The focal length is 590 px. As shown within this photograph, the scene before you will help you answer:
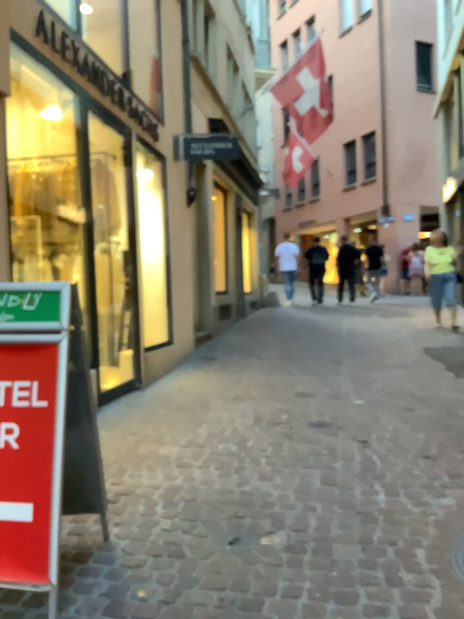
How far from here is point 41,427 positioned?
6.94 feet

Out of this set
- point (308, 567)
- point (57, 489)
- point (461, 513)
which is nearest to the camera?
point (57, 489)

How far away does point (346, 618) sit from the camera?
2.02m

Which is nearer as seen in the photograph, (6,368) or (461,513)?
(6,368)

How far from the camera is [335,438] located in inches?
156

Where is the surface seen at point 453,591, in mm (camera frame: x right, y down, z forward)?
(806, 1025, 2133)

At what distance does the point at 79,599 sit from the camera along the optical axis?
216 centimetres

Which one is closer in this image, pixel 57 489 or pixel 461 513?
pixel 57 489

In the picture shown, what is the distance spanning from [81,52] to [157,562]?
384cm

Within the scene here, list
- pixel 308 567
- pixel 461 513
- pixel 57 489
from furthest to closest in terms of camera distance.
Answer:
pixel 461 513 → pixel 308 567 → pixel 57 489

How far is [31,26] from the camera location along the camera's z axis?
3.72m

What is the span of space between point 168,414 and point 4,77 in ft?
8.61

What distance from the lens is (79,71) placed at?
4.55m

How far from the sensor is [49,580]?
213cm

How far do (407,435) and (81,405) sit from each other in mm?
2418

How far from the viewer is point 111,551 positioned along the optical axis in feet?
8.20

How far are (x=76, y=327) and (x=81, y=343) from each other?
10 cm

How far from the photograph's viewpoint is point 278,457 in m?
3.61

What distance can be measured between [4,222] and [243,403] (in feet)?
8.22

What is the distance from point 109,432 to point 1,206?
1.75m

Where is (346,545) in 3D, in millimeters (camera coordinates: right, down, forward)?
(489, 1013, 2515)

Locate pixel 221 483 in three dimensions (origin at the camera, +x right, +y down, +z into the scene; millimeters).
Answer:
(-54, 951, 3202)
